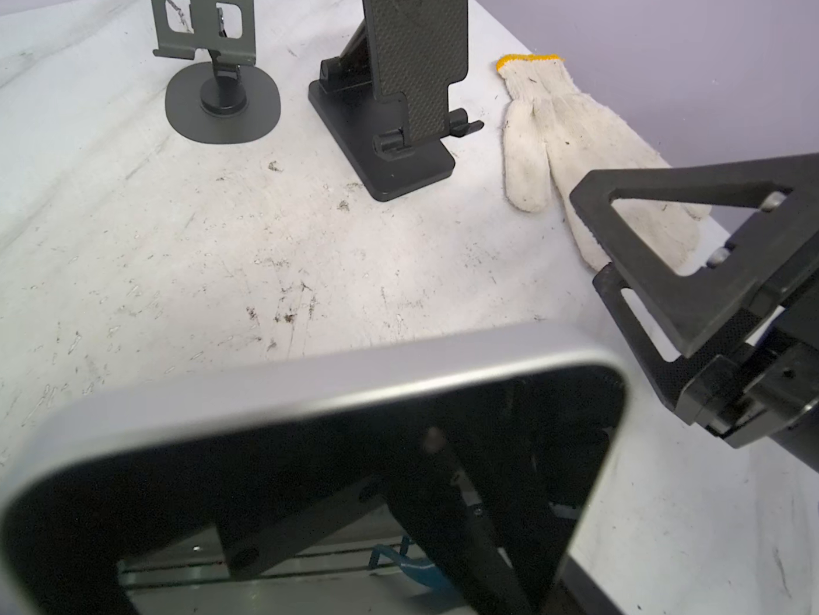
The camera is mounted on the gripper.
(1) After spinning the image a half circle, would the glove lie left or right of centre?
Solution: left
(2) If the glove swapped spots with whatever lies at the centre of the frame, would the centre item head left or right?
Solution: right
